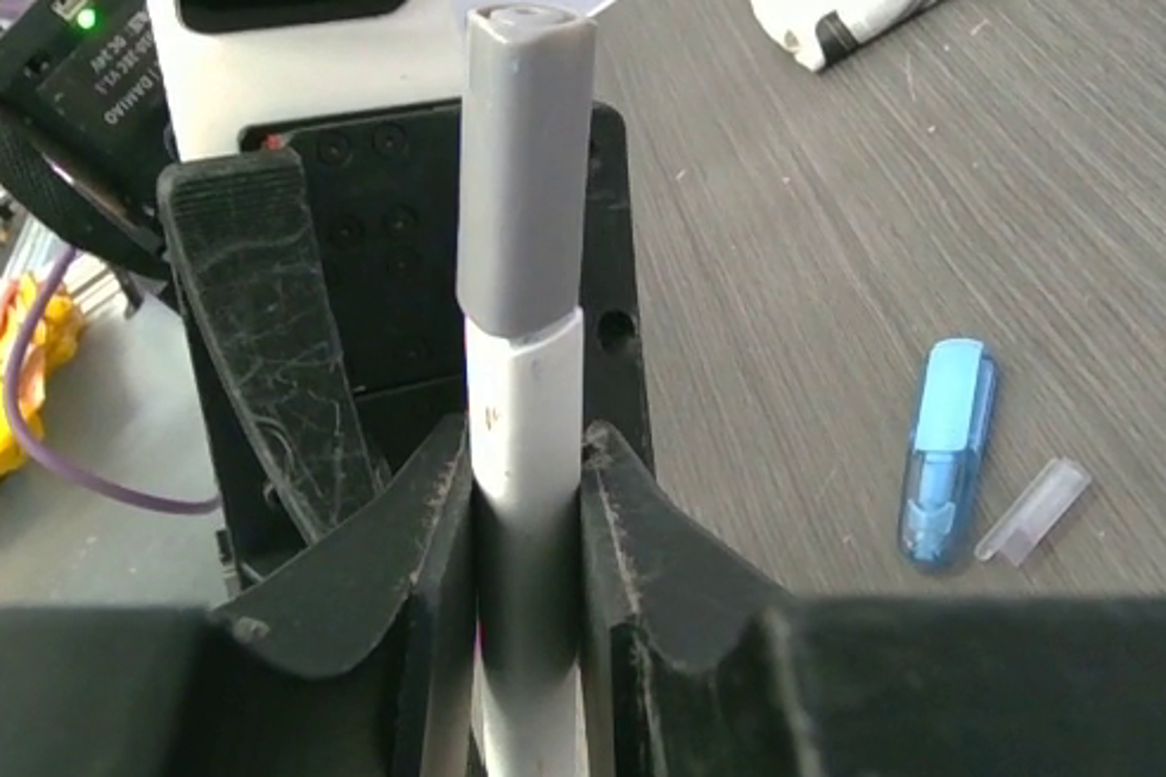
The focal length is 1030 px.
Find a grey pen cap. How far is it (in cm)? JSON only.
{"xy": [532, 41], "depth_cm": 9.2}
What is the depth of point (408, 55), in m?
0.190
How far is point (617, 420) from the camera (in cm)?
17.6
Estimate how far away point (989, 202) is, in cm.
43.5
